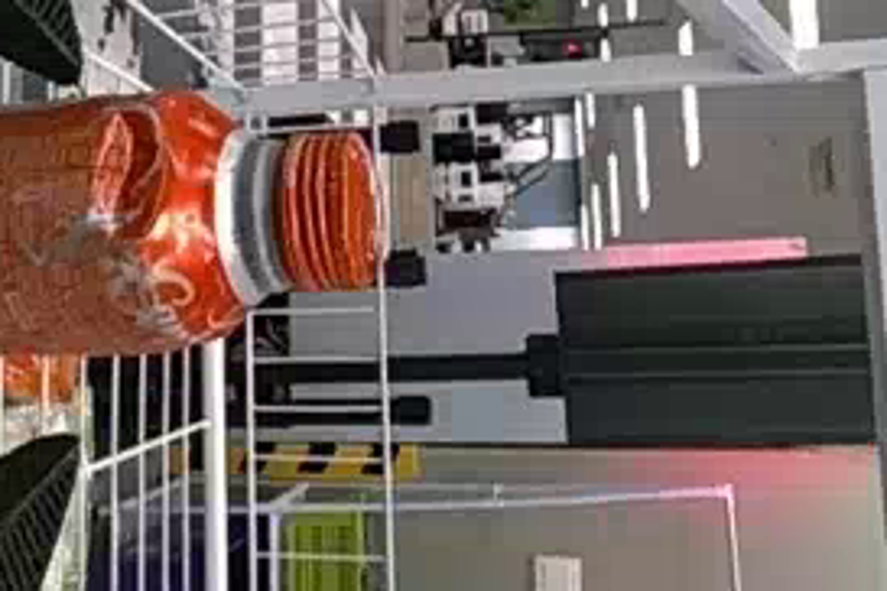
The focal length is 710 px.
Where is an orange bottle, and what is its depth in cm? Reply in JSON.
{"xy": [47, 225], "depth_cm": 15.1}
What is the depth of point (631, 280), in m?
1.33
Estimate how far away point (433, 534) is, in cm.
200.1
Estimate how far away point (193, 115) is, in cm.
16.5
